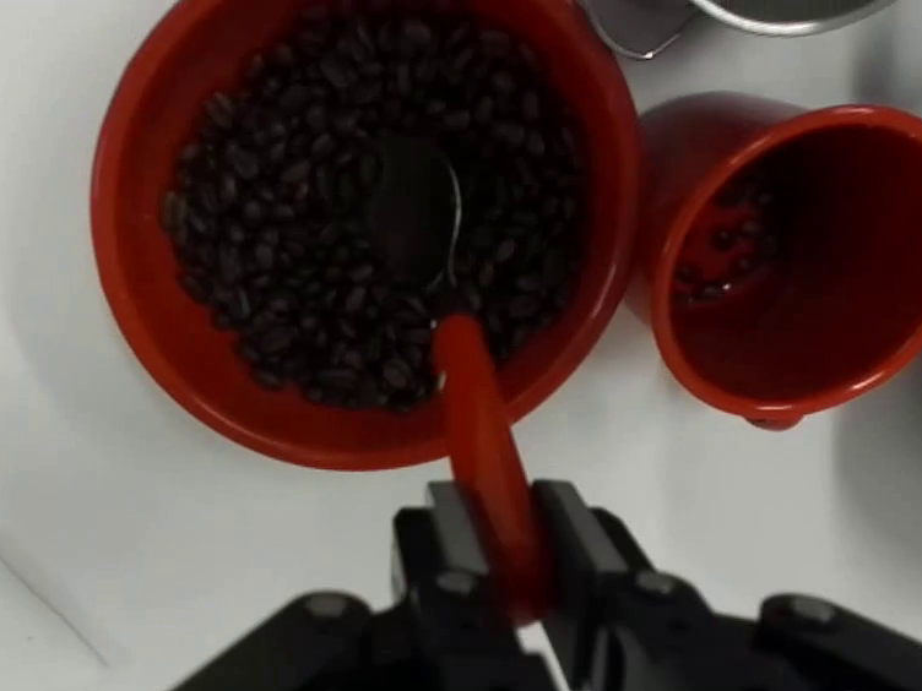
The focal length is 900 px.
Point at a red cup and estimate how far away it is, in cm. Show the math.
Pixel: (883, 233)
Edge pixels: (792, 426), (814, 110)
Apparent span = sqrt((814 - 792)**2 + (426 - 110)**2) = 317 px
Physical span ~ 9.0 cm
Depth = focal length * physical span / apparent span = 900 * 9.0 / 317 = 25.6 cm
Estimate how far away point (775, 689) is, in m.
0.099
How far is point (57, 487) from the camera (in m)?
0.361
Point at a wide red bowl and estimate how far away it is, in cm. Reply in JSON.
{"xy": [334, 442], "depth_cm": 29.6}
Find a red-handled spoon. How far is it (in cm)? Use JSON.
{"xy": [476, 392], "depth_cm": 18.2}
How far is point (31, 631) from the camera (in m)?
0.382
